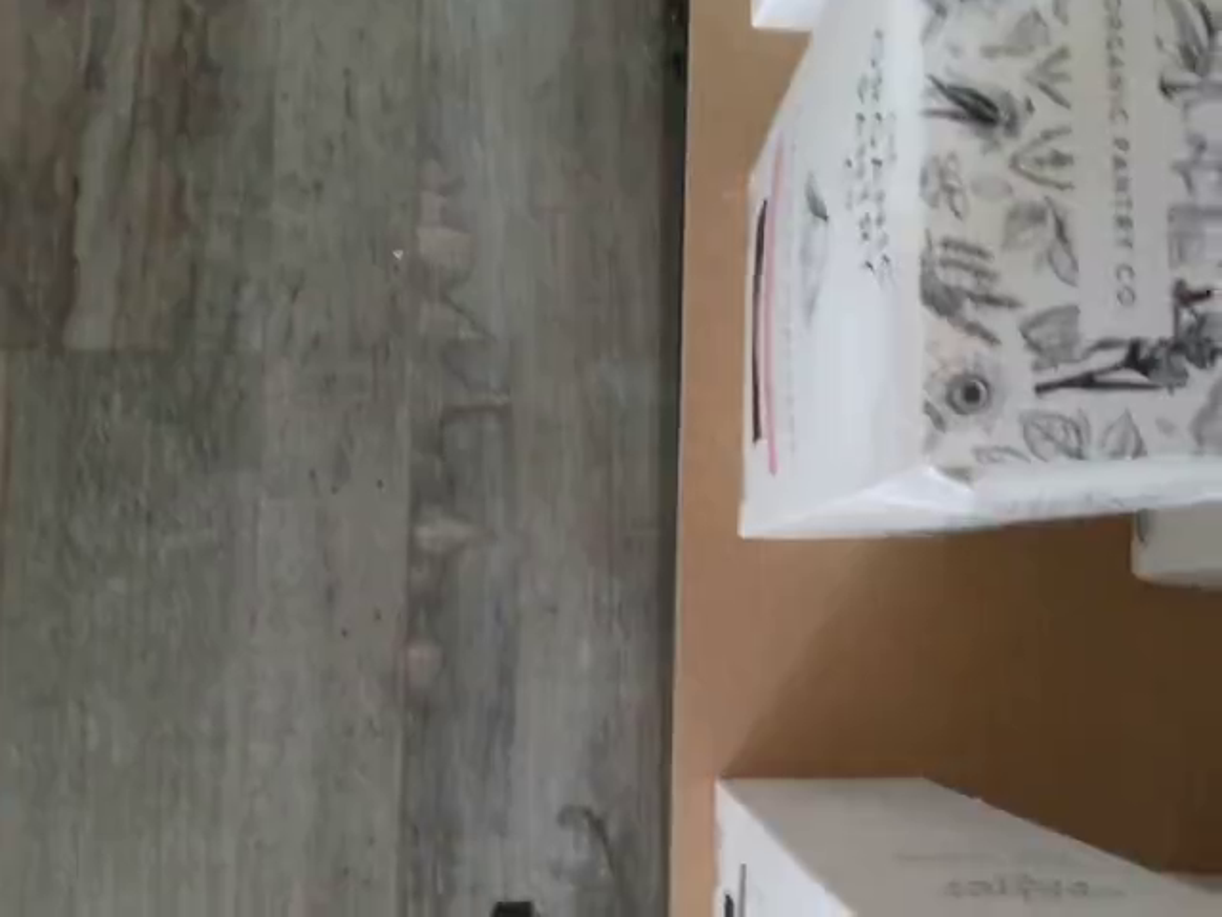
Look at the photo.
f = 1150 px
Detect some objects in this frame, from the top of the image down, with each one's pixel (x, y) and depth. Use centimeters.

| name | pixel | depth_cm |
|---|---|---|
| white printed box | [986, 241] | 18.8 |
| brown cardboard box | [1028, 673] | 36.1 |
| white printed box | [863, 847] | 24.0 |

